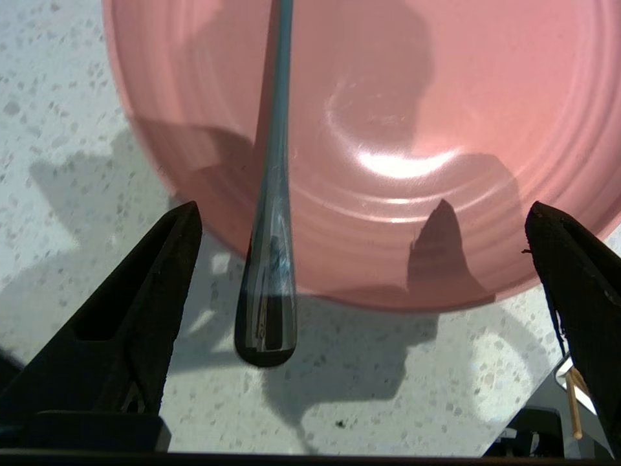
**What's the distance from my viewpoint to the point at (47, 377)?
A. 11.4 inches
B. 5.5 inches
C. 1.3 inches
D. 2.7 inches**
D.

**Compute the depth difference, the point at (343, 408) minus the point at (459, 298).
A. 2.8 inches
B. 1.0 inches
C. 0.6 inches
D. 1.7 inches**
B.

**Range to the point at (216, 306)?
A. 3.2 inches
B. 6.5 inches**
B.

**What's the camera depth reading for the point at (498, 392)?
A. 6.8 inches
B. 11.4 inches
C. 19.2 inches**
A.

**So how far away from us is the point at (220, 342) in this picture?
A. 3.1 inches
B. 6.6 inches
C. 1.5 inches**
B.

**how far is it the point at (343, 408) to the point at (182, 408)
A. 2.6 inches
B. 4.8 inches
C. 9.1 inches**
A.

